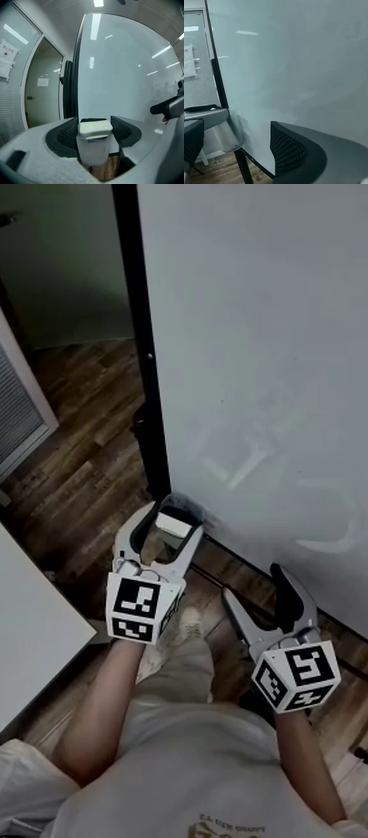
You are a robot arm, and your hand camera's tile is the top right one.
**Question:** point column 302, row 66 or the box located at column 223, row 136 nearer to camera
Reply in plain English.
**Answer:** From the camera's viewpoint, the closer of point column 302, row 66 and the box located at column 223, row 136 is point column 302, row 66.

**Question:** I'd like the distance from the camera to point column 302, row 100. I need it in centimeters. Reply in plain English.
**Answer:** Point column 302, row 100 is at a depth of 11.0 centimeters.

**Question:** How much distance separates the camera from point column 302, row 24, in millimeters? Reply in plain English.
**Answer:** Point column 302, row 24 sits 81 millimeters from the camera.

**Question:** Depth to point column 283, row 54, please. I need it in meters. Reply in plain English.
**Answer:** The range from the camera to point column 283, row 54 is 0.106 meters.

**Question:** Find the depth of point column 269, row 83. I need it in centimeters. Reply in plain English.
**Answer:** Along the camera's viewing axis, point column 269, row 83 is 13.3 centimeters out.

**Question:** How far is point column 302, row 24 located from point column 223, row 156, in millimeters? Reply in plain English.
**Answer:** From point column 302, row 24 to point column 223, row 156 it is 1675 millimeters.

